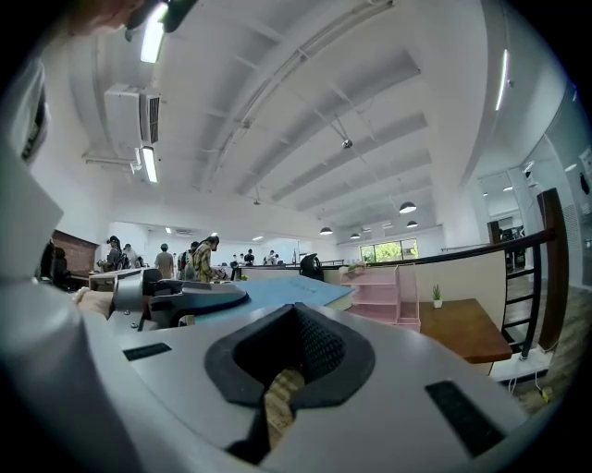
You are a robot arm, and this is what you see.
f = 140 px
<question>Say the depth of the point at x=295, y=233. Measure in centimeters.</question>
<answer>571.7 centimeters</answer>
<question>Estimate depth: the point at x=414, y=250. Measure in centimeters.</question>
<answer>457.2 centimeters</answer>
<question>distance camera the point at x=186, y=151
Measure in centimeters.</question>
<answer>237.2 centimeters</answer>
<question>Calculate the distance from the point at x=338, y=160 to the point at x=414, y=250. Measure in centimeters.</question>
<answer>463.2 centimeters</answer>
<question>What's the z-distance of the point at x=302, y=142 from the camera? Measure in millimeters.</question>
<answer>2666 millimeters</answer>
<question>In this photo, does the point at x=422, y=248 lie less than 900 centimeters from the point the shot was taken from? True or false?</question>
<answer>true</answer>
